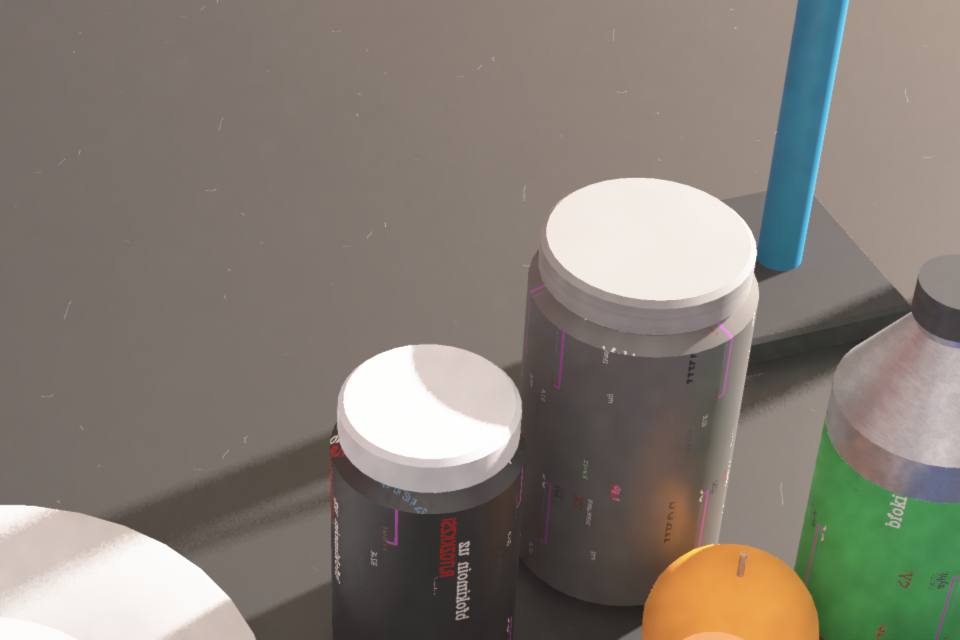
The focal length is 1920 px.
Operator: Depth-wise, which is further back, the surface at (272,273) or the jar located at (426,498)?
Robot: surface at (272,273)
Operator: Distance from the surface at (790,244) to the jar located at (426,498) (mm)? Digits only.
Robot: 297
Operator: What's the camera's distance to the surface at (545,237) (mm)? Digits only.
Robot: 655
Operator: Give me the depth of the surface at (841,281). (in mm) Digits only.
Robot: 859
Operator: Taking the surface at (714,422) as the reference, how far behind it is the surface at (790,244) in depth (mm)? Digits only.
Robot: 185
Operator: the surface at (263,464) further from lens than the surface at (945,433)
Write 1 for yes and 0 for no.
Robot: 1
